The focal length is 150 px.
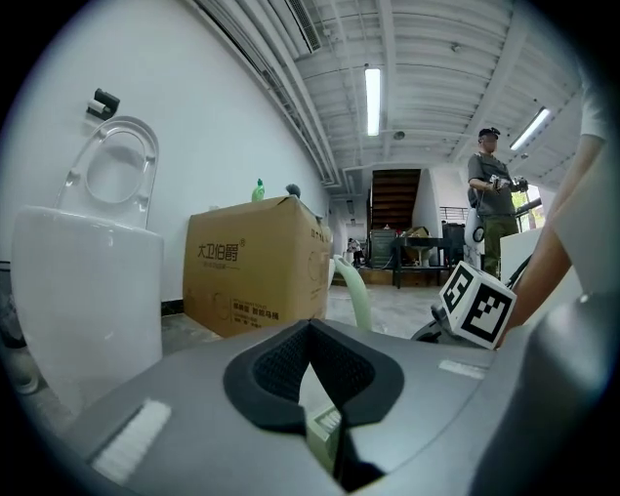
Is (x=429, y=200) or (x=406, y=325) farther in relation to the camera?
(x=429, y=200)

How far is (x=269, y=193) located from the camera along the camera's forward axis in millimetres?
1679

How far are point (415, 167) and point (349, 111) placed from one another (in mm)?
2039

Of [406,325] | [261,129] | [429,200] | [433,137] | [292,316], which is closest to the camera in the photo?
[292,316]

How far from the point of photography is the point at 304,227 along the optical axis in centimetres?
58.9

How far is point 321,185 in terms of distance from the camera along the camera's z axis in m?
3.67

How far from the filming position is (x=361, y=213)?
4902mm

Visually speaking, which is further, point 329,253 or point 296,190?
point 329,253

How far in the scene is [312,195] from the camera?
3.06 m

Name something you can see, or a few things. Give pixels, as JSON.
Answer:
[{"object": "person", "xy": [492, 208]}, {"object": "handle", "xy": [354, 291]}]

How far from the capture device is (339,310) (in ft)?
3.92

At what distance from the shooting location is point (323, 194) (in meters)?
3.85

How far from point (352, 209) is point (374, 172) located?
168.3 cm

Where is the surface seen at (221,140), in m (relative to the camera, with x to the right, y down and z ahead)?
(-0.744, -0.902, 0.969)

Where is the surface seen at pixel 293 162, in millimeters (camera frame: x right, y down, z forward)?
(-271, -1386, 2199)

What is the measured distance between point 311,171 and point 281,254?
298.4cm

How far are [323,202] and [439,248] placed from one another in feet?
9.57

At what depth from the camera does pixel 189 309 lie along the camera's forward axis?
28.70 inches
